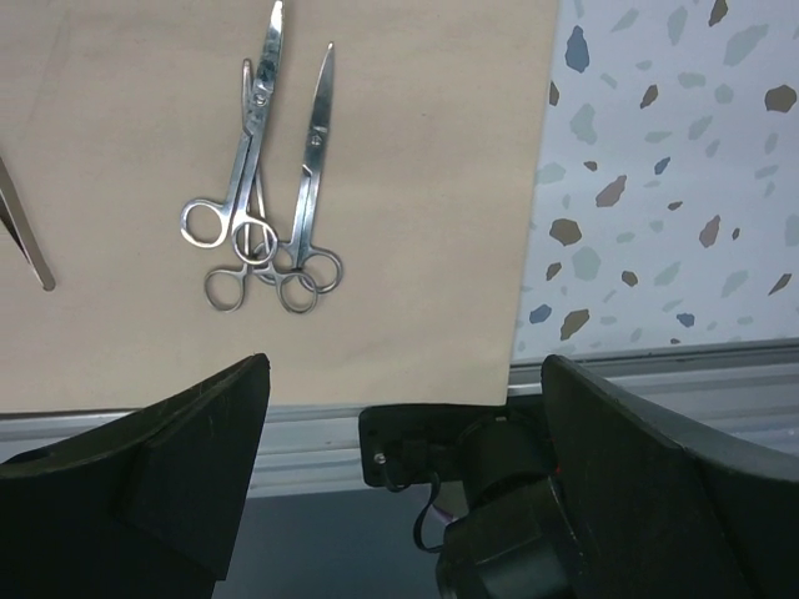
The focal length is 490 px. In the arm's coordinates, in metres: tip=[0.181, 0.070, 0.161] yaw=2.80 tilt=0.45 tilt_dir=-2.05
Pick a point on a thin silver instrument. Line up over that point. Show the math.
Thin silver instrument: pixel (13, 215)
Going straight down, the gripper lands at: (390, 229)
Error right in the image ≈ -0.206 m
Error up in the image ≈ 0.013 m
Image right, in the arm's axes = (cos(yaw), sin(yaw)) = (cos(2.80), sin(2.80)) = (-0.942, 0.335)
Image up, in the arm's axes = (-sin(yaw), cos(yaw)) = (-0.335, -0.942)
Move = error right · image right + error up · image up = -0.206 · (-0.942, 0.335) + 0.013 · (-0.335, -0.942) = (0.190, -0.081) m
New position = tip + move = (0.181, 0.070) + (0.190, -0.081) = (0.371, -0.011) m
Length of the move = √(0.190² + (-0.081)²) = 0.207 m
Lined up already (within 0.02 m)? 0.207 ≥ 0.02, so no
